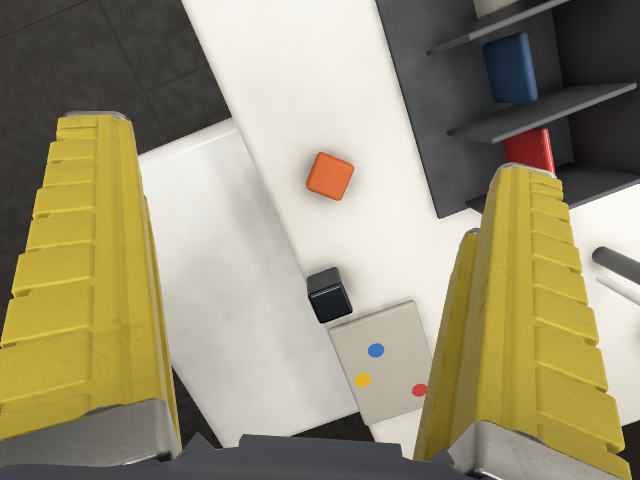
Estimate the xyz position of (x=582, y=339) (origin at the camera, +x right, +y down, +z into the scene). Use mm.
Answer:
(54, 20, 79)

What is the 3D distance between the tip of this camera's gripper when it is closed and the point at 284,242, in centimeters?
48.7

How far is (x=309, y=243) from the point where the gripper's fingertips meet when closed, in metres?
0.403

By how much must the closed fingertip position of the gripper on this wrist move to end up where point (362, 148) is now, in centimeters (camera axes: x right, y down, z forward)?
(5.7, -10.1, 36.4)

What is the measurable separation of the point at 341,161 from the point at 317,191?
48mm

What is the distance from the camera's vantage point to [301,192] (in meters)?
0.523

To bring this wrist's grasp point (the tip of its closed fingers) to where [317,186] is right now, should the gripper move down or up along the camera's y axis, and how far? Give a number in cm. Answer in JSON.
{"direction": "up", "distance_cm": 4.9}

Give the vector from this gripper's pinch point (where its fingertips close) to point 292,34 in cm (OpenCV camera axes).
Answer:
(-3.1, -22.4, 31.5)

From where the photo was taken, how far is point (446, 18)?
1.506ft

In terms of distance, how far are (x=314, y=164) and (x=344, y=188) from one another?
49 millimetres

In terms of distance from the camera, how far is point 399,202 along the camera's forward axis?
537 mm

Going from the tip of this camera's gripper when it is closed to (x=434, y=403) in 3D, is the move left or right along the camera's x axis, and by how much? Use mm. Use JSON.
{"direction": "right", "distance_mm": 31}

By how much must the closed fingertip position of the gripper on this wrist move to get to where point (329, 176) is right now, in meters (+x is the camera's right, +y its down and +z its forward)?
(0.014, -0.061, 0.345)

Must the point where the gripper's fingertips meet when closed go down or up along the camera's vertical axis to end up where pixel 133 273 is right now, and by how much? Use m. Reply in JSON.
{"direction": "down", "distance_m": 0.026}

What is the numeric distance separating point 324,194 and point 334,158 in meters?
0.047

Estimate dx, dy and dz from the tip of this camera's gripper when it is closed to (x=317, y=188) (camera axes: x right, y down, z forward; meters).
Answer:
(-0.001, -0.047, 0.349)

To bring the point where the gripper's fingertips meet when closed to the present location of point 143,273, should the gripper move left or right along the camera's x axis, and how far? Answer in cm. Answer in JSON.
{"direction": "left", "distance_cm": 3.4}

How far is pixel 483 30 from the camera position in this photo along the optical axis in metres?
0.356

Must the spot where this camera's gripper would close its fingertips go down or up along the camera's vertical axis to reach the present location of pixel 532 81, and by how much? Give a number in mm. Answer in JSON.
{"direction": "up", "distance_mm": 147}

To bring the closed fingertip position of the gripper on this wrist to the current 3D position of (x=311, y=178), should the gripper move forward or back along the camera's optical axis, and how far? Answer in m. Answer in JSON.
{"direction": "forward", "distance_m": 0.345}
